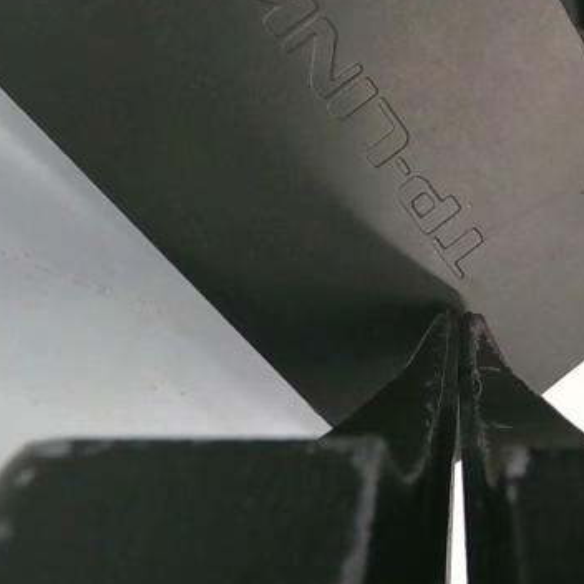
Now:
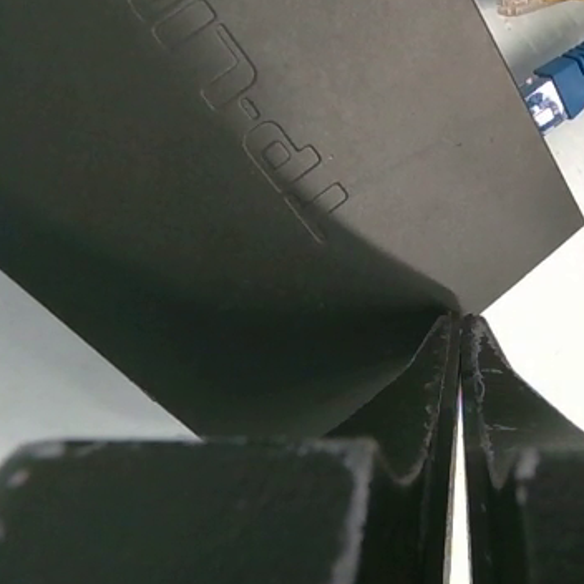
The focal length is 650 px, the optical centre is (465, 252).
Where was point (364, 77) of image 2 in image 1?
[500, 138]
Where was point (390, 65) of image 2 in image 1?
[522, 127]
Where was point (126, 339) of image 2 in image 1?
[303, 360]
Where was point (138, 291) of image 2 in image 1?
[313, 320]
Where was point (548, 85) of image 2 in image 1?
out of view
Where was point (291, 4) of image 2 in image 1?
[440, 81]
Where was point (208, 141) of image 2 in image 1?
[371, 197]
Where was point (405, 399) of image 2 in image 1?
on the gripper
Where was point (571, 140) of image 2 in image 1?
out of view
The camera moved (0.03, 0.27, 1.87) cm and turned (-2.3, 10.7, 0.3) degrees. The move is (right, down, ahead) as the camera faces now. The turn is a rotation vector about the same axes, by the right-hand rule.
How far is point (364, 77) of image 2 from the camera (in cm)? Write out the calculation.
Match in image 1: (500, 138)
Lens distortion: small
Without the rotation = (500, 138) rotated by (2.3, -10.7, -0.3) degrees = (377, 110)
Parallax in y = 110 − 77 = 33 px
Pixels from centre = 110 − 252 = -142 px
Depth = (focal length × move down − pixels from centre × move ahead) / parallax = (650 × 0.27 − (-142) × 1.87) / 33 = (175.5 − (-265.54)) / 33 = 441.04 / 33 = 13.4 cm
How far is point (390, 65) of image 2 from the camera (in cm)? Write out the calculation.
Match in image 1: (522, 127)
Lens distortion: small
Without the rotation = (522, 127) rotated by (2.3, -10.7, -0.3) degrees = (399, 99)
Parallax in y = 99 − 65 = 34 px
Pixels from centre = 99 − 252 = -153 px
Depth = (focal length × move down − pixels from centre × move ahead) / parallax = (650 × 0.27 − (-153) × 1.87) / 34 = (175.5 − (-286.11)) / 34 = 461.61 / 34 = 13.6 cm
